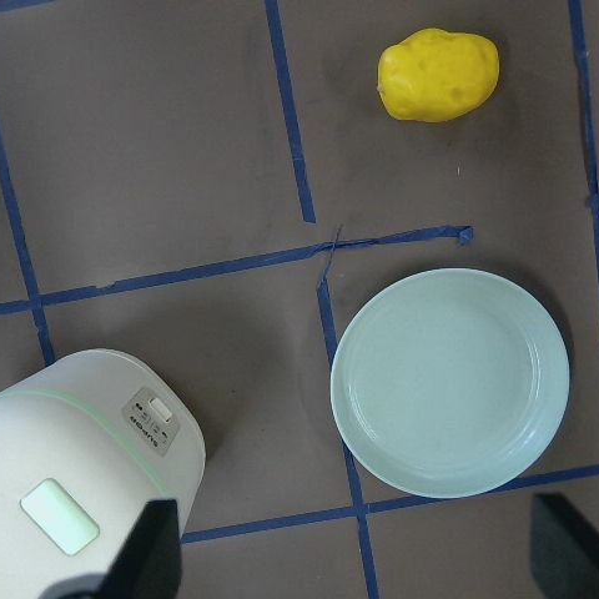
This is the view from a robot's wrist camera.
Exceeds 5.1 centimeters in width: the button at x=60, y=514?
no
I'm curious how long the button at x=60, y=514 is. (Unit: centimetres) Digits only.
4.4
